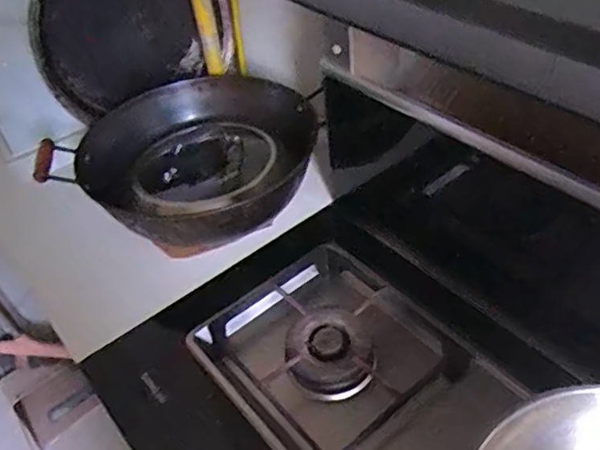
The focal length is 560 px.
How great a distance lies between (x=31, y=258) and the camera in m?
1.541

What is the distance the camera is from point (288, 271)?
885mm

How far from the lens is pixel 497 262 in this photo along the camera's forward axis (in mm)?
940

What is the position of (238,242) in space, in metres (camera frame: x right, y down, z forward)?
(-0.102, 0.029, 0.953)

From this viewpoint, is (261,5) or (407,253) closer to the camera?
(407,253)

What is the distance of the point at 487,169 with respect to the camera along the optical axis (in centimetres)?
96.9

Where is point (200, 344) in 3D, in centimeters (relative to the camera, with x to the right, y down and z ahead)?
(-14.3, 17.3, 82.1)

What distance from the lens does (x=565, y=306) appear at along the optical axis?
2.905 ft

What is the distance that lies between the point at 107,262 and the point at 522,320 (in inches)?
44.18

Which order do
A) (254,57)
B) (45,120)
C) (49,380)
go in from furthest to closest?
(49,380)
(254,57)
(45,120)

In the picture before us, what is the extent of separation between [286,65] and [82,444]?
1.134m

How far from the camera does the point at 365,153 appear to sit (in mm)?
984

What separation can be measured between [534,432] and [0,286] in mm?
1491

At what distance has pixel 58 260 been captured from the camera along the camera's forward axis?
5.116 ft

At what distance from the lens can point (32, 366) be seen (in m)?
1.616

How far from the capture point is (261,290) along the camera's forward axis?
859 millimetres

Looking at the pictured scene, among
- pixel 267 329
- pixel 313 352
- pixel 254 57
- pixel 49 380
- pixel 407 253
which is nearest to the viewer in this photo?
pixel 313 352

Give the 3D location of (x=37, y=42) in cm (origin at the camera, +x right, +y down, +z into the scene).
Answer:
(-43.3, -30.1, 94.8)

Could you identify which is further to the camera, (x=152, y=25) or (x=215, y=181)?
(x=152, y=25)

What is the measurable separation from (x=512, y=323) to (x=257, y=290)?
42.4cm

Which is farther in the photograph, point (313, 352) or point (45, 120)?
point (45, 120)

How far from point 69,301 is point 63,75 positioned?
0.806m

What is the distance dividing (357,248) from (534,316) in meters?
0.312
